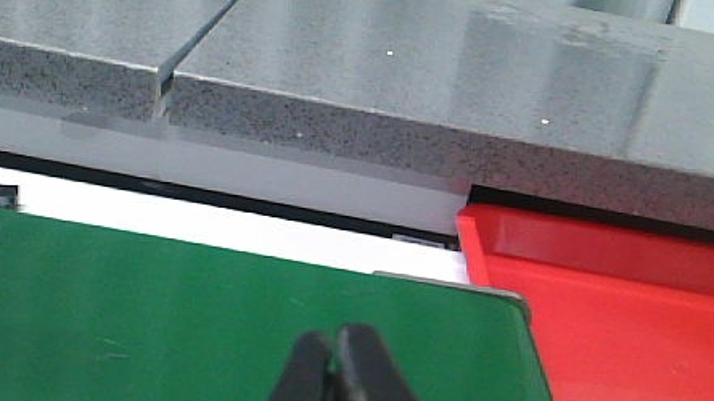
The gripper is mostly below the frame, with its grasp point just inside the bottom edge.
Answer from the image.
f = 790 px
does the gripper need to shift right to line up with the red tray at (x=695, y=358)
[A] Yes
[B] No
Answer:
[A]
At what distance from the camera does the red tray appear?
[A] 48.9cm
[B] 77.4cm
Answer:
[A]
